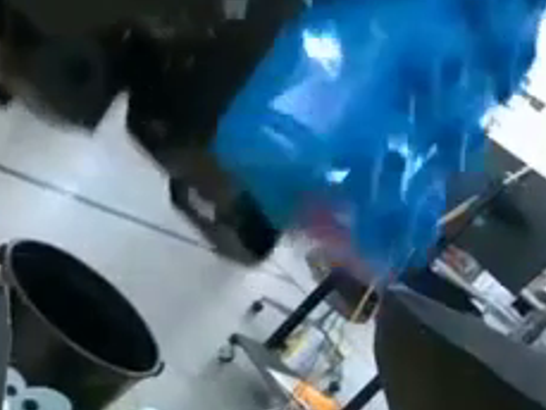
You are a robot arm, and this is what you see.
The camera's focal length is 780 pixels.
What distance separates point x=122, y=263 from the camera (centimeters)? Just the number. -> 379.9
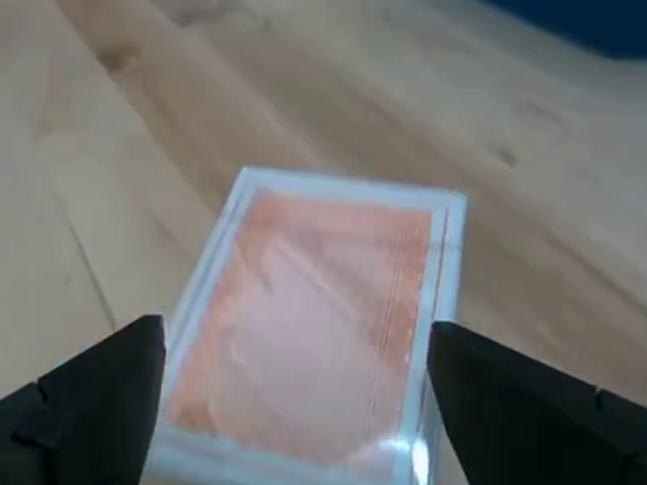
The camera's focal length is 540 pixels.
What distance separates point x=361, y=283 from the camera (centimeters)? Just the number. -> 14.5
